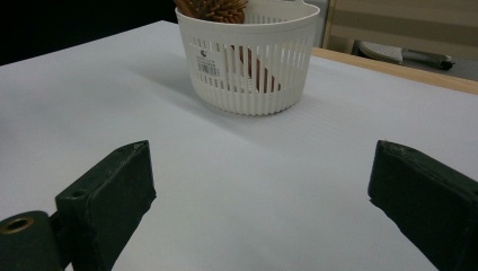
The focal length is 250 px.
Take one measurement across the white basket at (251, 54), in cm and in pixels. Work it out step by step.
Actual span ~ 13.5 cm
Edge pixels: (186, 57), (309, 57)
Span in pixels = 309 - 186 = 123 px
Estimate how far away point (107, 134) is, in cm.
26.4
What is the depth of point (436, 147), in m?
0.233
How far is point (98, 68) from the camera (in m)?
0.402
